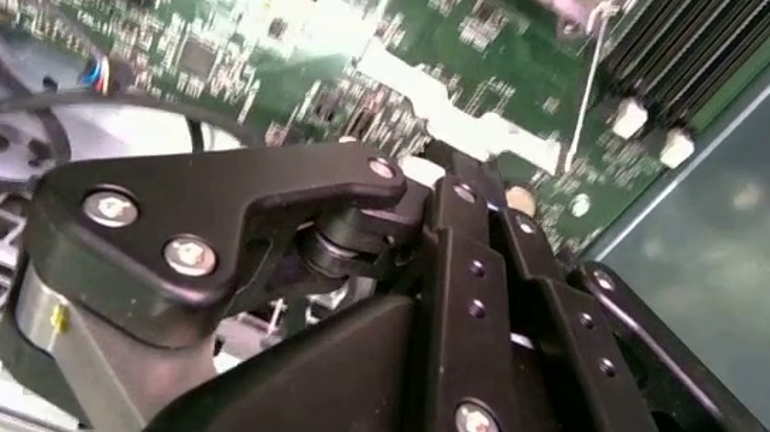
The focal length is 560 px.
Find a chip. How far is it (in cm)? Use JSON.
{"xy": [197, 61], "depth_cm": 19.0}
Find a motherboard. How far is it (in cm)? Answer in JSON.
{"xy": [394, 6], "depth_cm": 17.8}
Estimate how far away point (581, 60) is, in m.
0.185
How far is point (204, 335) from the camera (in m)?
0.072
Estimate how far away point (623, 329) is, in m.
0.110
